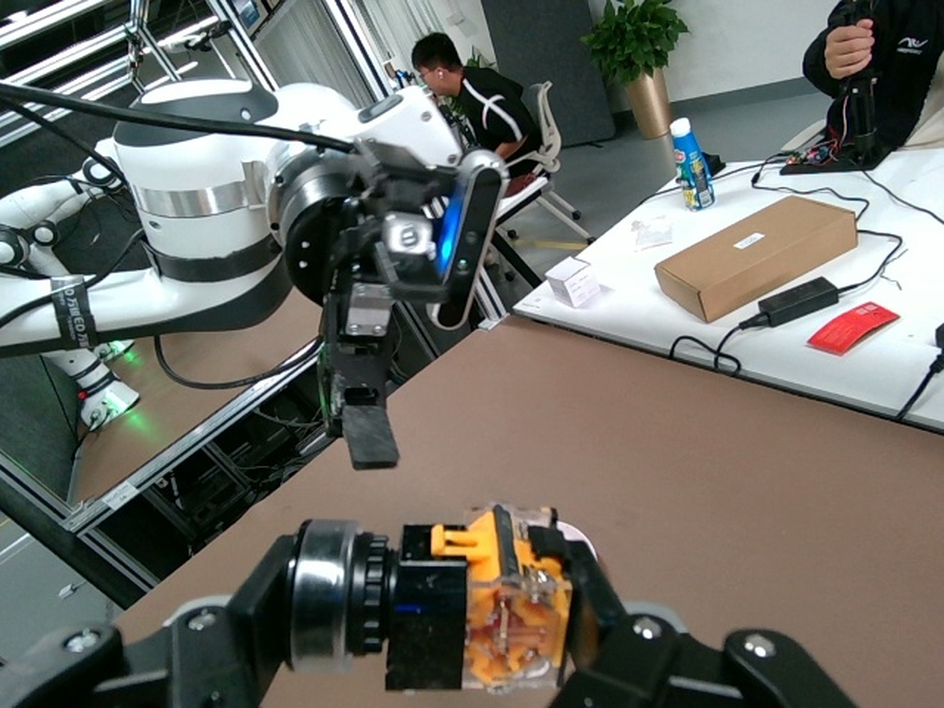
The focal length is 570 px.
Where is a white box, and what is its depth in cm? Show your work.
Position in the image: (571, 279)
Edges: (555, 293), (592, 270)
Span in the image = √((592 - 555)² + (293 - 270)²) = 44 px
Real span ≈ 9.3 cm
Depth = focal length × real span / span in the image = 570 × 9.3 / 44 = 120.5 cm
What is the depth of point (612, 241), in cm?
140.4
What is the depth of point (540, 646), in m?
0.13
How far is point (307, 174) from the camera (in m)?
0.33
